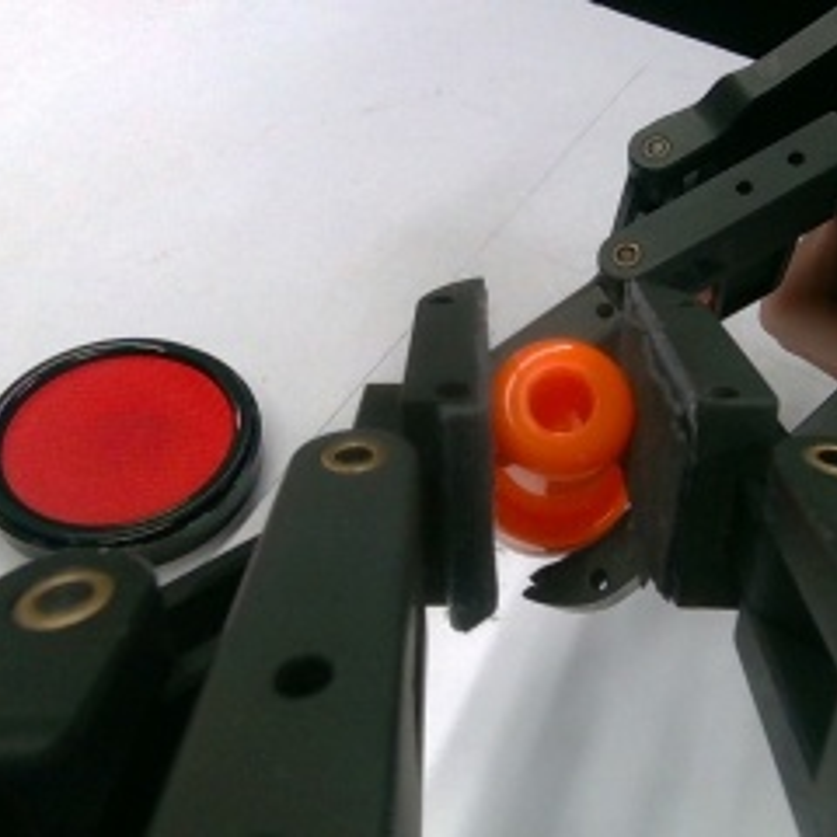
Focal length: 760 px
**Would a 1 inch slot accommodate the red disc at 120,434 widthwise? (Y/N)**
N

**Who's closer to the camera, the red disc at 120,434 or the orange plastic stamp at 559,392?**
I'd say the orange plastic stamp.

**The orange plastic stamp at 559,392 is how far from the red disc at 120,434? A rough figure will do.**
About 6 inches, straight-line.

